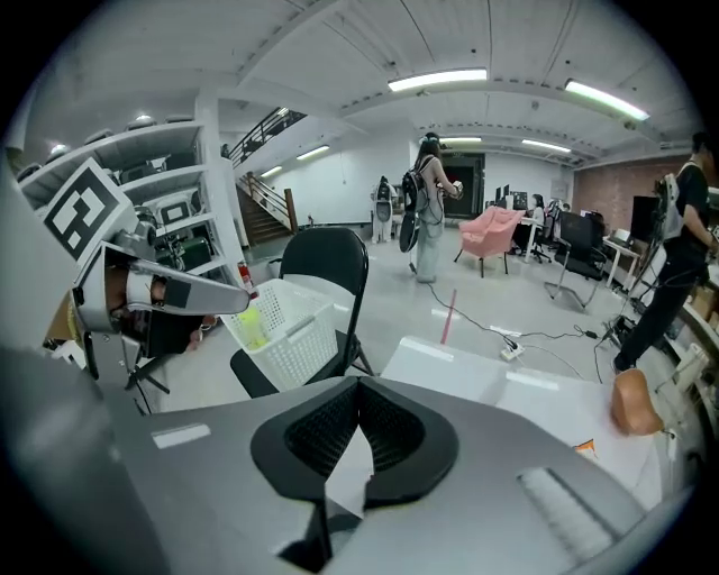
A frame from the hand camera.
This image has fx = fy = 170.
depth order the spot at pixel (476, 213) vs the spot at pixel (361, 240) - farther:
the spot at pixel (476, 213)
depth order the spot at pixel (501, 265) vs the spot at pixel (208, 330) - farther:
the spot at pixel (501, 265)
depth order the spot at pixel (398, 316) vs the spot at pixel (319, 371) - farther:
the spot at pixel (398, 316)
the spot at pixel (397, 280) distance to camera:
2.0 meters
Euclidean distance the spot at pixel (501, 265) to the spot at pixel (319, 371):
2.9 meters
3D dist the spot at pixel (476, 213) to the spot at pixel (361, 240):
6.3 meters
